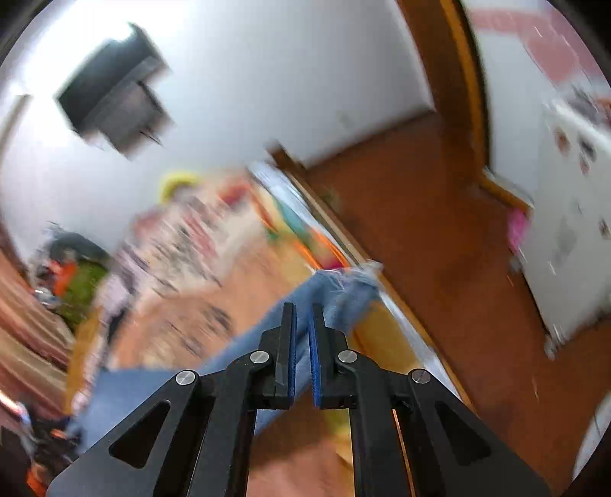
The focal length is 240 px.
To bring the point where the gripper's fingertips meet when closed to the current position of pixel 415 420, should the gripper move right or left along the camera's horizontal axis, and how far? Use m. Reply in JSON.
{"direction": "right", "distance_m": 0.032}

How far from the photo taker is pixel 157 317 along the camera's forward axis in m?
0.41

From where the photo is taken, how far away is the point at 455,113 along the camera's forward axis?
4.211 feet

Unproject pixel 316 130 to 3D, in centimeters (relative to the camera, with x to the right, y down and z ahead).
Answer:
(12.3, -87.8, 152.0)

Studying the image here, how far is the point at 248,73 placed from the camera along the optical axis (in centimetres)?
114.6

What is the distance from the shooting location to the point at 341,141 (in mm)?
1628

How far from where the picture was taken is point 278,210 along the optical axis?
475 millimetres

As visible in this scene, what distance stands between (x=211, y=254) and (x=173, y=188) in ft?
4.13

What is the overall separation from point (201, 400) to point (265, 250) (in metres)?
0.36

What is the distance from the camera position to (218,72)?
3.552 feet

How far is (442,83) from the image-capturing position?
1207 mm

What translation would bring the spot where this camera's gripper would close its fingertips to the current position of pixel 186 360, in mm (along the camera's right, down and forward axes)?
(-185, 137, 197)

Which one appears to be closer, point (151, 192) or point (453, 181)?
point (453, 181)

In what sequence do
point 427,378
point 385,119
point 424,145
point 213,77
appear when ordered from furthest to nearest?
1. point 385,119
2. point 424,145
3. point 213,77
4. point 427,378

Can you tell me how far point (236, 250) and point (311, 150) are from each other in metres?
1.39

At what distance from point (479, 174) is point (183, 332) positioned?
1.27m

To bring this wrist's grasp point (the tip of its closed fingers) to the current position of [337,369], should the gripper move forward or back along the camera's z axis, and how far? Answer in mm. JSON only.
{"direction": "back", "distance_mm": 55}

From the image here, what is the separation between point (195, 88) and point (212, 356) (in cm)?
150.0

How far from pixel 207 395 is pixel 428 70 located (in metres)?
2.16

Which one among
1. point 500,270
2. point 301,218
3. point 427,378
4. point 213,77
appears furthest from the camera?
point 213,77

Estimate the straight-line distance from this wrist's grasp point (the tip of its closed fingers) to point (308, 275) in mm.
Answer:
229

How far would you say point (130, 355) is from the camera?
1.170ft

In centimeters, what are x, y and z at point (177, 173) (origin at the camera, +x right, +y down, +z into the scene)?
(-82.6, -54.4, 139.4)

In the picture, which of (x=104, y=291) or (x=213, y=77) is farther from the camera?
(x=213, y=77)

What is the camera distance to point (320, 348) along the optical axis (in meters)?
0.08

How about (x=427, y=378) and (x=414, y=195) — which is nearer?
(x=427, y=378)

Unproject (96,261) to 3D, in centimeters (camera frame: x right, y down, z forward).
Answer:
(-165.7, 6.5, 140.2)
